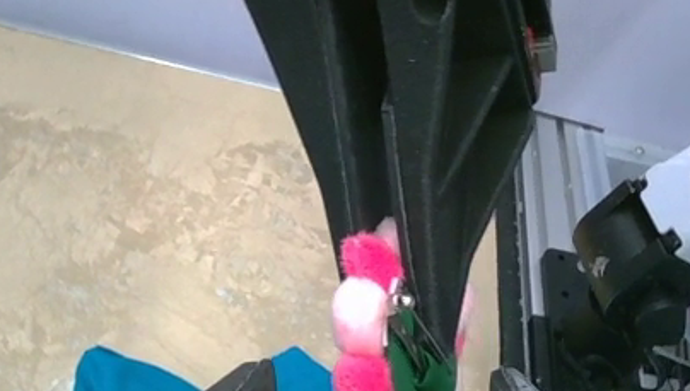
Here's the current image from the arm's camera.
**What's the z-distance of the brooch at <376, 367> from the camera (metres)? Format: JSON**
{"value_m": 0.153}

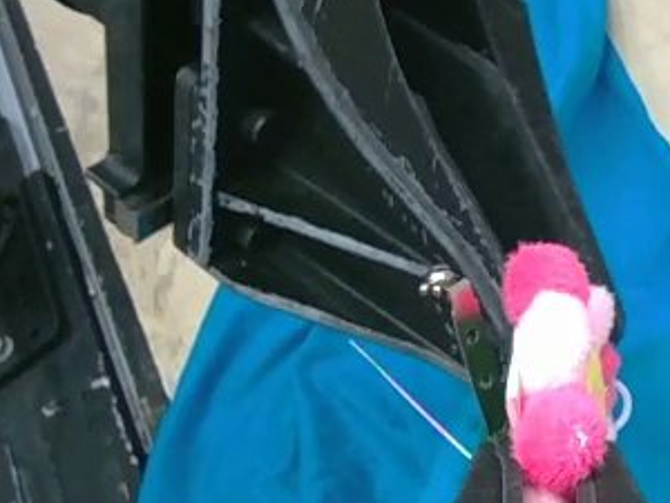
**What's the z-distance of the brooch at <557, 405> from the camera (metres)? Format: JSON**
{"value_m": 0.125}

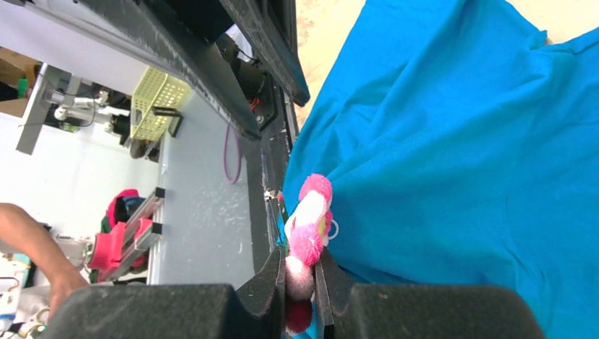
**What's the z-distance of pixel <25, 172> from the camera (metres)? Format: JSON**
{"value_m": 2.462}

